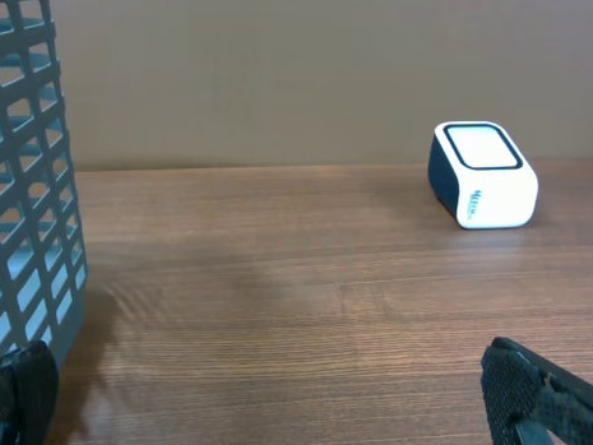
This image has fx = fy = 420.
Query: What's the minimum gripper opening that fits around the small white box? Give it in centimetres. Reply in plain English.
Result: My estimate is 11.7 centimeters.
